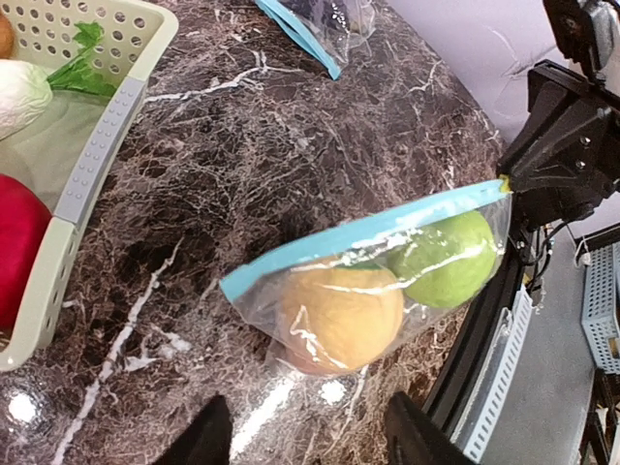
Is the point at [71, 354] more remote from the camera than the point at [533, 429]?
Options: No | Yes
No
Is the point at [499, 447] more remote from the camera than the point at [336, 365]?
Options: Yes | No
Yes
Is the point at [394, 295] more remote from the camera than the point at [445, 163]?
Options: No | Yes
No
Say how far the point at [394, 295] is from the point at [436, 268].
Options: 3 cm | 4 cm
3 cm
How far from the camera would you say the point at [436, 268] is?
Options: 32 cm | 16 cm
16 cm
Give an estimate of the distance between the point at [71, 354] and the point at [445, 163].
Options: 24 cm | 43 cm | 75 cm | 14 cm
43 cm
